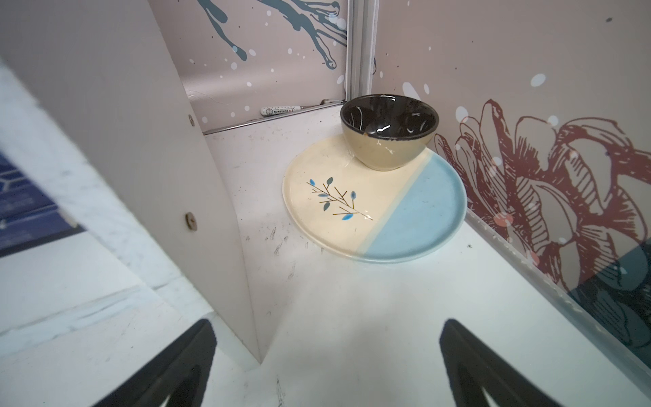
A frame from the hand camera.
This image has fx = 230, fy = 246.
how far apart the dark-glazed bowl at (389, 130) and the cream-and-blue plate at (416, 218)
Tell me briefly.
The distance is about 13.0 centimeters.
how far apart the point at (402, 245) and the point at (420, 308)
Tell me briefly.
The distance is about 5.4 centimeters.
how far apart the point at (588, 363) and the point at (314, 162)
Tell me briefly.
The distance is about 29.4 centimeters.
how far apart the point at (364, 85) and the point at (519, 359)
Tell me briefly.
The distance is about 43.8 centimeters.
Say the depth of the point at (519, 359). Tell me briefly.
That's 16.2 centimeters.
